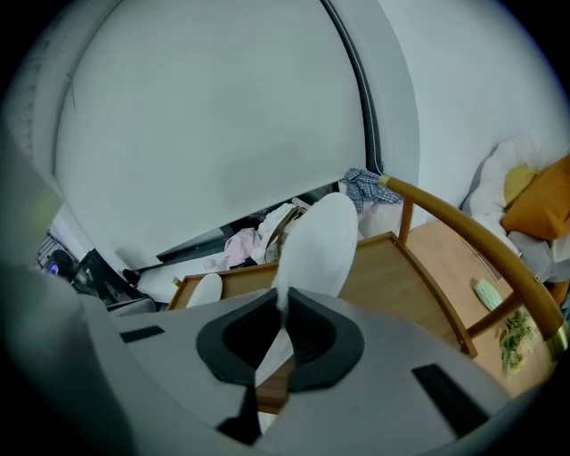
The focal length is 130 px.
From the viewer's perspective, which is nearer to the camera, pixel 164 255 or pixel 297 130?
pixel 297 130

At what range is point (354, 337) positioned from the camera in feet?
0.15

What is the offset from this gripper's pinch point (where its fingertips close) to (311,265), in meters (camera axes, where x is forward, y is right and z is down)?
(0.018, 0.032, -0.014)

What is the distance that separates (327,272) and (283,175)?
551mm

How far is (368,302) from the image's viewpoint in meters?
0.18

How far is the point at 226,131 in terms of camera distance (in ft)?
1.51

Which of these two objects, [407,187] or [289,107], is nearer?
[407,187]

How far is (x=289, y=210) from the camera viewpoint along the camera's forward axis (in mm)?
607

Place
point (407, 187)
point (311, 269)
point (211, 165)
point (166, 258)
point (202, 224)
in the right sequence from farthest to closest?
1. point (166, 258)
2. point (202, 224)
3. point (211, 165)
4. point (407, 187)
5. point (311, 269)

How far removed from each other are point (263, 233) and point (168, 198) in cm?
55.9

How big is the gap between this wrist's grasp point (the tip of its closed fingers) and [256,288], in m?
0.21

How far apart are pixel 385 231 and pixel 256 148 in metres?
0.62

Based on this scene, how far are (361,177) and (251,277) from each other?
543 mm

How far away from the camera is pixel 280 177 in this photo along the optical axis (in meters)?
0.61

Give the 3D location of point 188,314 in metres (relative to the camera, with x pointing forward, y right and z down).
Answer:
(0.058, -0.055, 0.051)

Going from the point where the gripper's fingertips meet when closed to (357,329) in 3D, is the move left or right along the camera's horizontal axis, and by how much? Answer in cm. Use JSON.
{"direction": "right", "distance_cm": 4.2}

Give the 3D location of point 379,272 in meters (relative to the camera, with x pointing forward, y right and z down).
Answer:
(0.213, 0.176, 0.089)

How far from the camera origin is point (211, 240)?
1.05m

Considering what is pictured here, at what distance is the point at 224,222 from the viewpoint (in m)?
0.71

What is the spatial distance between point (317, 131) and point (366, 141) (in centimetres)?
25.2

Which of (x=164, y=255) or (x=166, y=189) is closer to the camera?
(x=166, y=189)

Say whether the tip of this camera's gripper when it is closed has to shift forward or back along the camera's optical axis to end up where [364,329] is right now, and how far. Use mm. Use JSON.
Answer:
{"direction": "back", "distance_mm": 57}

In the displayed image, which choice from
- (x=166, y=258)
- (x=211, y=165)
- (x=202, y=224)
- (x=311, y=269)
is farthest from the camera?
(x=166, y=258)

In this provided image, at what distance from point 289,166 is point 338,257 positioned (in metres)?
0.54

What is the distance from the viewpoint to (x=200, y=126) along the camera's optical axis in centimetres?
42.7

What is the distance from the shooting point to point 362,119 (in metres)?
0.47

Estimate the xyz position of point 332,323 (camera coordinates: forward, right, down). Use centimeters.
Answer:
(5.7, 2.4, 5.0)
